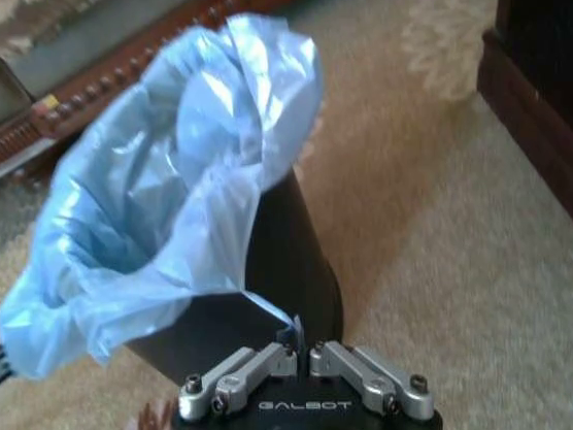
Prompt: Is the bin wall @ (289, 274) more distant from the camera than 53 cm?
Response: no

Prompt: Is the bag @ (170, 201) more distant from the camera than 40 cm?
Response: no

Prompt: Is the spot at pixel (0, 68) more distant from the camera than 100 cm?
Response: no

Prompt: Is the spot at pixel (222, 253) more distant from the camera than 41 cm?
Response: no

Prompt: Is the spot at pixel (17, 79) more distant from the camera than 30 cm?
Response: yes

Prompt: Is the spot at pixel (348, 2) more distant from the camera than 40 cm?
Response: yes

